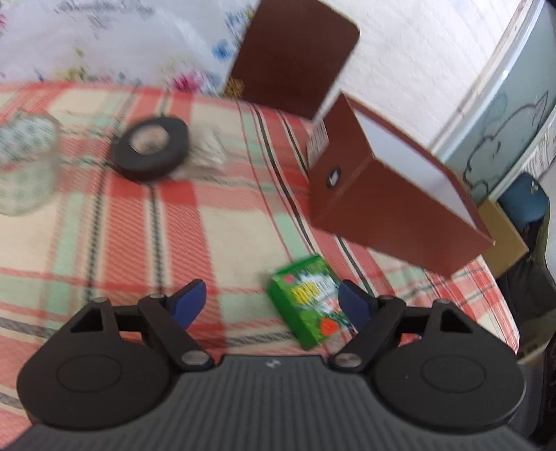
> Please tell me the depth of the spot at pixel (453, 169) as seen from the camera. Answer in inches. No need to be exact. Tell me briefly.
Somewhere near 32 inches.
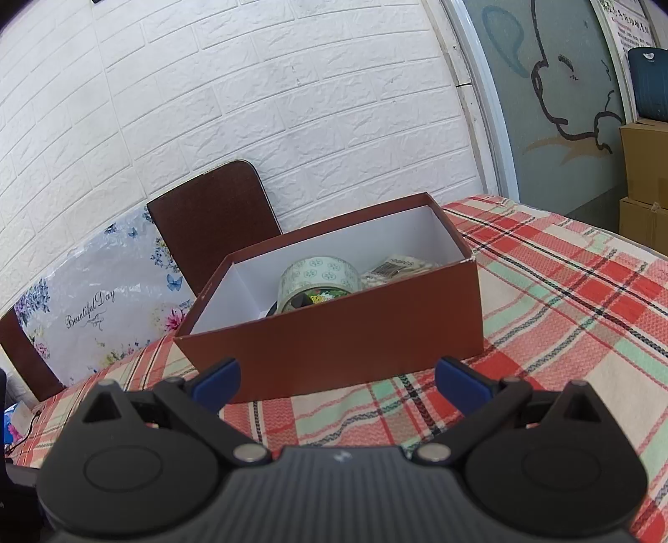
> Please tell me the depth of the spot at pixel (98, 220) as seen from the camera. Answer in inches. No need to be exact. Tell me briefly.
Somewhere near 17 inches.
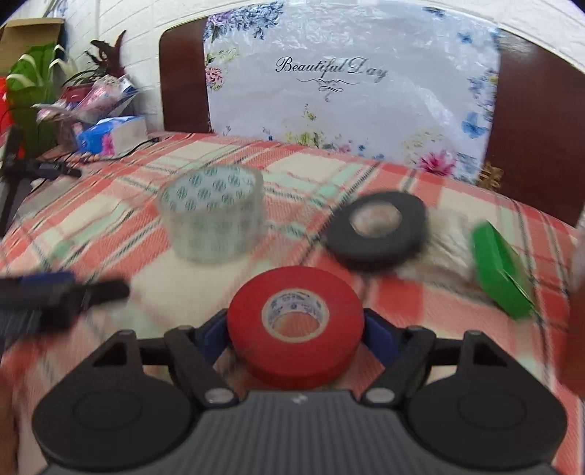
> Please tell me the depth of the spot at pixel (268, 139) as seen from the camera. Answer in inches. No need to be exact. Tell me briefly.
Somewhere near 17 inches.
